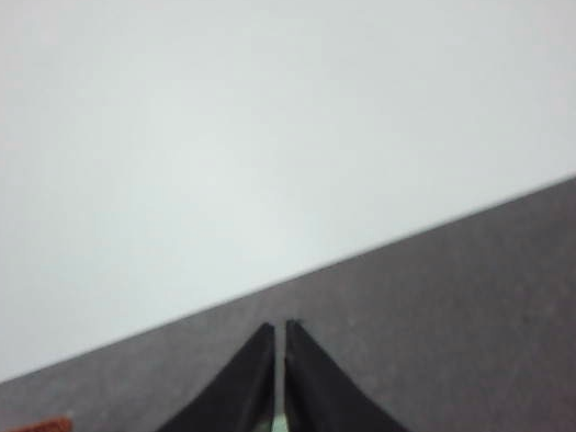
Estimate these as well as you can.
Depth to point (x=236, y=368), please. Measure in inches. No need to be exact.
Maybe 4 in.

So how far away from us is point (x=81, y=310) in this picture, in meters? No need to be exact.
That's 0.87 m.

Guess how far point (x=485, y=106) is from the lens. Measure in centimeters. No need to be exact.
68 cm from the camera.

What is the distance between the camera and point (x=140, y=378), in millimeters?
Roughly 694 mm from the viewpoint.

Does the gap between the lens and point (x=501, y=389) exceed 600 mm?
no

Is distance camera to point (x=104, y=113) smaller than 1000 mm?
yes

